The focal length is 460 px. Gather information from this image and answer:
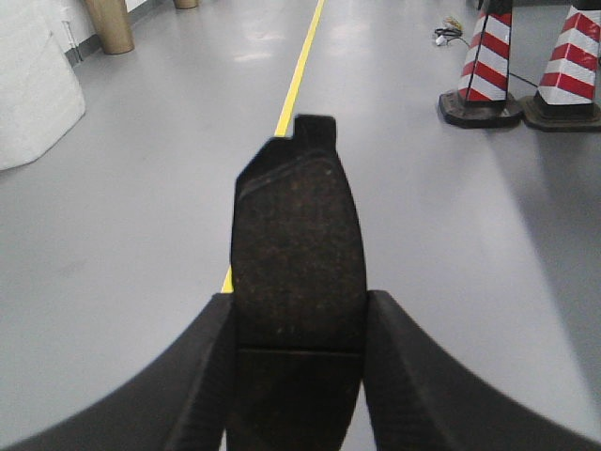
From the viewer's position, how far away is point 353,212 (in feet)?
0.42

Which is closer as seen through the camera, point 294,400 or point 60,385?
point 294,400

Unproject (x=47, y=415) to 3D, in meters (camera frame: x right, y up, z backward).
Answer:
(-0.658, -0.536, -1.222)

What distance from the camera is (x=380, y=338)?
113 mm

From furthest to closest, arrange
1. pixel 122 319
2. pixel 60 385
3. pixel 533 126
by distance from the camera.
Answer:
1. pixel 533 126
2. pixel 122 319
3. pixel 60 385

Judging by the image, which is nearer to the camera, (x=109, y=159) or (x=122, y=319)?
(x=122, y=319)

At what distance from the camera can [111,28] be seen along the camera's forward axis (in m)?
3.59

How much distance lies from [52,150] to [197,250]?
1283 mm

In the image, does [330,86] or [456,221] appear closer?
[456,221]

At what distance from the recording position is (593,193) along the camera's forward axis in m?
1.85

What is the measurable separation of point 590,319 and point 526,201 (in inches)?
23.27

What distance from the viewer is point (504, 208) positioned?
71.21 inches

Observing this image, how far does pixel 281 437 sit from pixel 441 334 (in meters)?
1.31

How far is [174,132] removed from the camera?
2.53 metres

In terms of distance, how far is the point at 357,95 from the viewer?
2.76 metres

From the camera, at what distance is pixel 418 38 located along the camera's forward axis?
351.4 centimetres

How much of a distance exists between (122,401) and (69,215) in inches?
82.57

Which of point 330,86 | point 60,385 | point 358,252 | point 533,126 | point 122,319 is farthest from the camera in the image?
point 330,86

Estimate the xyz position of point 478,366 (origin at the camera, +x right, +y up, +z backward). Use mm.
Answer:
(483, -422, -1260)

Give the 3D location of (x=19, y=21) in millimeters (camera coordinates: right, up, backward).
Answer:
(-1335, 907, -2225)

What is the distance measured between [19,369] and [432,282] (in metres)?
1.27

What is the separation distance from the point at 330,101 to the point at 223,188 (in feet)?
3.33

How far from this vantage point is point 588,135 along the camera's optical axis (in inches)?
87.06
